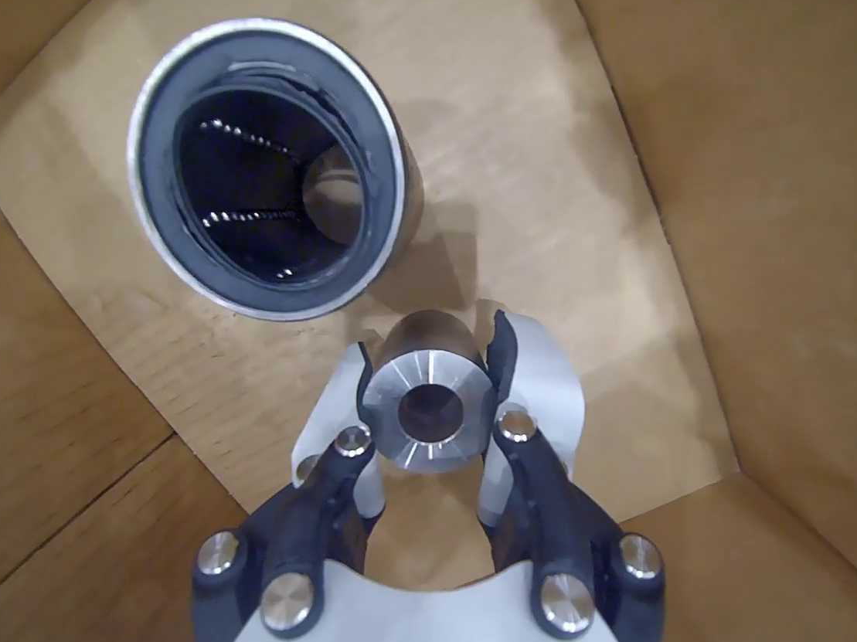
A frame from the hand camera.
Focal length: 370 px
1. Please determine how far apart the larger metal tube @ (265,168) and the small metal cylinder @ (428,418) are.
Approximately 7.8 centimetres
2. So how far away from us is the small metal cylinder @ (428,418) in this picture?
Approximately 10.2 centimetres
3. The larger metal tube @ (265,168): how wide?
Approximately 5.1 centimetres
